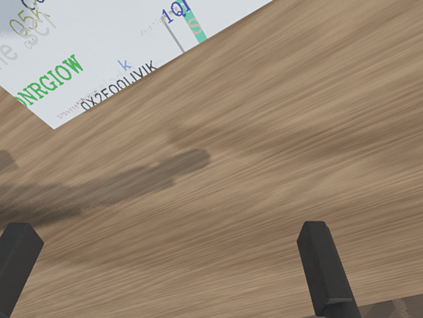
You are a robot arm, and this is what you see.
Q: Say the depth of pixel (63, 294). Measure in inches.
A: 12.1 in.
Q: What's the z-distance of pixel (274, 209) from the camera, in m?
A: 0.204 m.
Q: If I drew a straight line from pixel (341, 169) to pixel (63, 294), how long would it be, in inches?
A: 12.2 in.
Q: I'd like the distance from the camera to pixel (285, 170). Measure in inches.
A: 6.9 in.
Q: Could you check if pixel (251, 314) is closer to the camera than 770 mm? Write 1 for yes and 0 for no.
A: 1
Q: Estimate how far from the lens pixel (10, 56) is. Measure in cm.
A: 10.8 cm.
